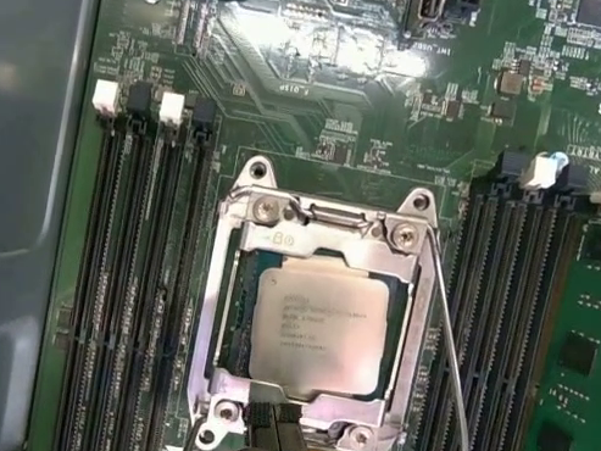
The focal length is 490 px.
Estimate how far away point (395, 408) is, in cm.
16.6
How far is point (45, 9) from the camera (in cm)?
13.2
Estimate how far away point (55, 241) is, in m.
0.164
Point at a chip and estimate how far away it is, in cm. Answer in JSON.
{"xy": [579, 349], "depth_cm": 14.6}
